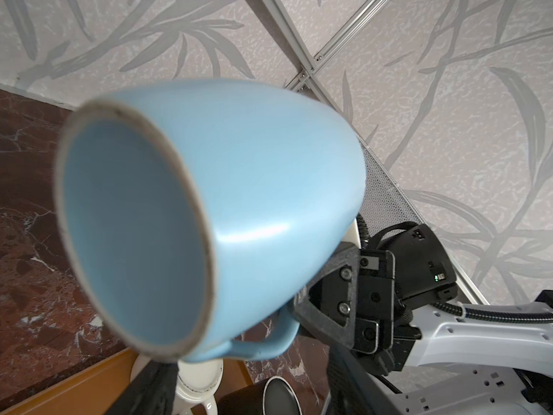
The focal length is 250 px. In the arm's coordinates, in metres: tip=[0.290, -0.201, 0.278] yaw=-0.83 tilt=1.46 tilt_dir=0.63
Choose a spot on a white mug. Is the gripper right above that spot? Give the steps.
White mug: pixel (199, 378)
Where the gripper would land: below the picture
Error right in the picture ≈ 0.098 m
Error up in the picture ≈ 0.079 m
Picture right, in the arm's axes = (cos(yaw), sin(yaw)) = (cos(-0.83), sin(-0.83)) = (0.675, -0.738)
Picture up, in the arm's axes = (-sin(yaw), cos(yaw)) = (0.738, 0.675)
Move = error right * picture right + error up * picture up = 0.098 * (0.675, -0.738) + 0.079 * (0.738, 0.675) = (0.124, -0.019) m
New position = tip + move = (0.290, -0.201) + (0.124, -0.019) = (0.414, -0.220) m
Distance to move = sqrt(0.124^2 + (-0.019)^2) = 0.125 m
Lined up (within 0.02 m)? 0.125 >= 0.02, so no
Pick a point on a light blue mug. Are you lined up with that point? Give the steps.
Light blue mug: pixel (211, 176)
Where the gripper would land: below the picture
Error right in the picture ≈ -0.056 m
Error up in the picture ≈ -0.004 m
Picture right, in the arm's axes = (cos(yaw), sin(yaw)) = (cos(-0.83), sin(-0.83)) = (0.675, -0.738)
Picture up, in the arm's axes = (-sin(yaw), cos(yaw)) = (0.738, 0.675)
Move = error right * picture right + error up * picture up = -0.056 * (0.675, -0.738) + (-0.004) * (0.738, 0.675) = (-0.041, 0.039) m
New position = tip + move = (0.290, -0.201) + (-0.041, 0.039) = (0.249, -0.162) m
Distance to move = sqrt((-0.041)^2 + 0.039^2) = 0.057 m
Lined up (within 0.02 m)? 0.057 >= 0.02, so no
